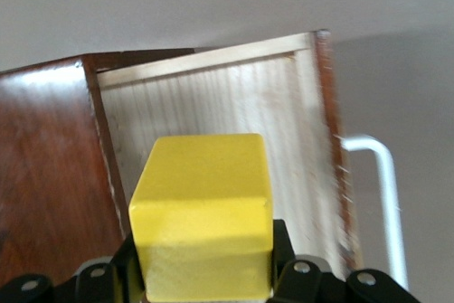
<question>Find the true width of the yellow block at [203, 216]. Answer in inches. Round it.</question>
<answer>2 inches</answer>
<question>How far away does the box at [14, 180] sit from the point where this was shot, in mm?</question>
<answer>219 millimetres</answer>
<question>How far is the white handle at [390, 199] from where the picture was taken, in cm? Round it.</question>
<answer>38 centimetres</answer>
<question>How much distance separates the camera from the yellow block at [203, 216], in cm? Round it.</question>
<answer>12 centimetres</answer>
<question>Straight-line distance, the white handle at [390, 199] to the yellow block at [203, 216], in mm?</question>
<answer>321 millimetres</answer>
